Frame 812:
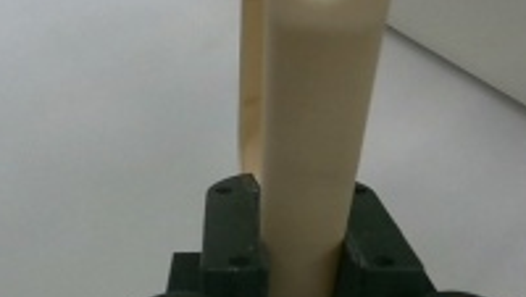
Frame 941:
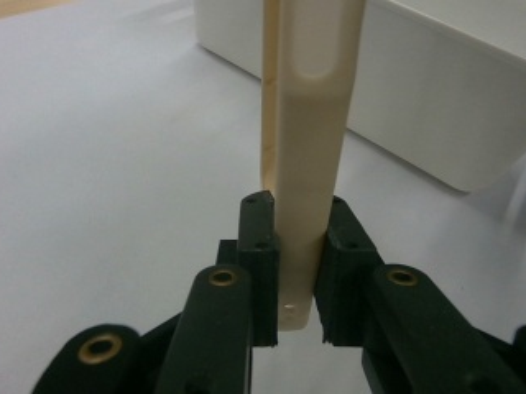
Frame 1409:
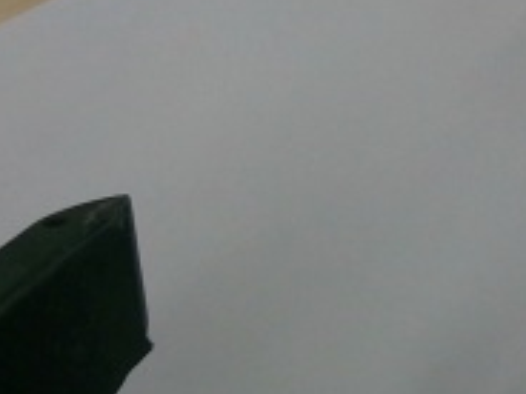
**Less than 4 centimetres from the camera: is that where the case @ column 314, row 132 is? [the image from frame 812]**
no

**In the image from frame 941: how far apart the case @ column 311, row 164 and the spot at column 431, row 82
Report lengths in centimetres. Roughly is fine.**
18 centimetres

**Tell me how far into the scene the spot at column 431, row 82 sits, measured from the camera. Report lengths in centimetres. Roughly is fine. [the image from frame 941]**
21 centimetres

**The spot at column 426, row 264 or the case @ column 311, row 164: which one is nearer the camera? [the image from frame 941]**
the case @ column 311, row 164

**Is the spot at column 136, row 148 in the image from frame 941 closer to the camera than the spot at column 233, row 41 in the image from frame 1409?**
yes

